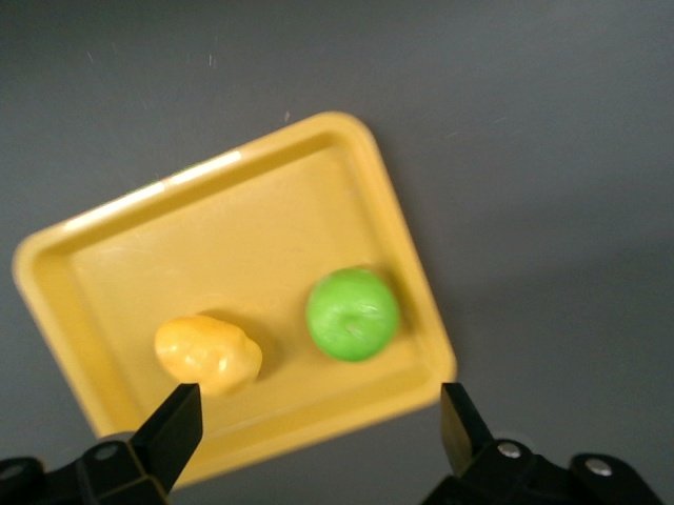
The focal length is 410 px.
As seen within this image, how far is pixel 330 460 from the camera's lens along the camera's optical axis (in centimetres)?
40.2

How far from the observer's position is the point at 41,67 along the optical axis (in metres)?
0.343

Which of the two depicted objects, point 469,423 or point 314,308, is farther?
point 314,308

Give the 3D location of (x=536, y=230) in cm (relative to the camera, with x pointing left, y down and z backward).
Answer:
(-17.6, -2.1, -36.2)

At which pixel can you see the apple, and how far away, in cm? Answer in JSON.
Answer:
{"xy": [353, 314], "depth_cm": 30.5}

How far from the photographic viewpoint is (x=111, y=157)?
0.354 m

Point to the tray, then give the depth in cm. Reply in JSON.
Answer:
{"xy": [158, 253], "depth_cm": 36.5}

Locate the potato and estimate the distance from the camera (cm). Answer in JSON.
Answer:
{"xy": [206, 352], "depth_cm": 32.1}

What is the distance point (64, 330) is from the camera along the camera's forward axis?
0.351 metres

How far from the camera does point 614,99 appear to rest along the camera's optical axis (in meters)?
0.343

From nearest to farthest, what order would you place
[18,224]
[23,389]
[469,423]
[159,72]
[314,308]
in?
[469,423] → [314,308] → [159,72] → [18,224] → [23,389]

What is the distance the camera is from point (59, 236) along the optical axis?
34.1 cm

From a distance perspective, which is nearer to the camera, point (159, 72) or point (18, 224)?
point (159, 72)

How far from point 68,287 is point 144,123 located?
0.164 m

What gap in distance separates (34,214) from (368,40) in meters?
0.331

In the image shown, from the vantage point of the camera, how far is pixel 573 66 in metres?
0.339

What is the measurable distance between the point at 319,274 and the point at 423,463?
0.218m

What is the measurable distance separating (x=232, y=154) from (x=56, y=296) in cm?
20.2

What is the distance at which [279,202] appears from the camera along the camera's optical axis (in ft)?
1.171

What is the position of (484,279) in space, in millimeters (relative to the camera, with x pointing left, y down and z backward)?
(-132, 23, -370)
